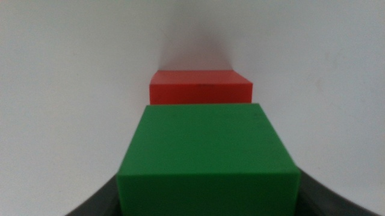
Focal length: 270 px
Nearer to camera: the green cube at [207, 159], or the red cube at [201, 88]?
green cube

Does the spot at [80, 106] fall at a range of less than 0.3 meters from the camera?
Yes.

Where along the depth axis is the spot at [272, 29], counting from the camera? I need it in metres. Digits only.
0.168

